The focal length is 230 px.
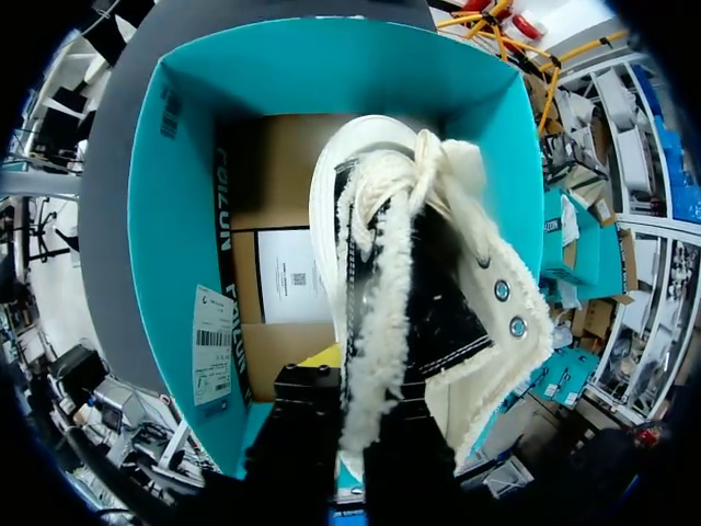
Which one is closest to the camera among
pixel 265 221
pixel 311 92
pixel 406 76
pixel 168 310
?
pixel 168 310

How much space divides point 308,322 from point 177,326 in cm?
16.3

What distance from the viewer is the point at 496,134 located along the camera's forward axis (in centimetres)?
15.3

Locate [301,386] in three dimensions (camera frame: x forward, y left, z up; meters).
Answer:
(0.074, 0.019, -0.046)

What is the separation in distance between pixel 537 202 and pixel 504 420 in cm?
209.0

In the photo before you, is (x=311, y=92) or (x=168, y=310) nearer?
(x=168, y=310)

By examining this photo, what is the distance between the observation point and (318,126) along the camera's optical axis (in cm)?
23.5

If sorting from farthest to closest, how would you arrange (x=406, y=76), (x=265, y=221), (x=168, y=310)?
(x=265, y=221) → (x=406, y=76) → (x=168, y=310)

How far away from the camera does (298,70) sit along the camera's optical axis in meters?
0.14

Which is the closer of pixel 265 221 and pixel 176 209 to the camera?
pixel 176 209

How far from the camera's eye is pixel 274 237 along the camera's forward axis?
254 mm

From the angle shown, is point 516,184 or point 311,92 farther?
point 311,92

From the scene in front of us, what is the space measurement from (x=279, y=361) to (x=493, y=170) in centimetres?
32.7

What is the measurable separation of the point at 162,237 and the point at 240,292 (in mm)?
146

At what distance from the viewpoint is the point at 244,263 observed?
25.4 cm

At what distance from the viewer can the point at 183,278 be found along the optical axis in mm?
148

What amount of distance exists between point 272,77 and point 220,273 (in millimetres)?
197

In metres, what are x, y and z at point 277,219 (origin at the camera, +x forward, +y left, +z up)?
(0.251, 0.085, 0.047)

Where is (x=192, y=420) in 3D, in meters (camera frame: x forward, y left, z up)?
(0.122, 0.134, -0.133)

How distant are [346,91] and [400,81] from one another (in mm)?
54

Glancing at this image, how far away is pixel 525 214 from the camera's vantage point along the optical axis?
0.14 m

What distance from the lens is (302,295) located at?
0.885 feet

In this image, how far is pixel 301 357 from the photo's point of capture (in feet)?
0.91
